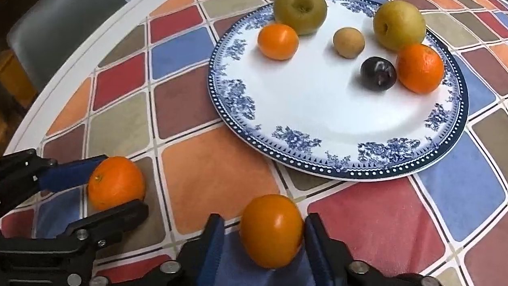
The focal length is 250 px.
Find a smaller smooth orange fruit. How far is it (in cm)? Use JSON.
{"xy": [271, 231], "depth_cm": 11.1}
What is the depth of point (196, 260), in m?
0.086
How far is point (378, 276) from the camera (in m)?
0.072
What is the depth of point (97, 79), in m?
0.239
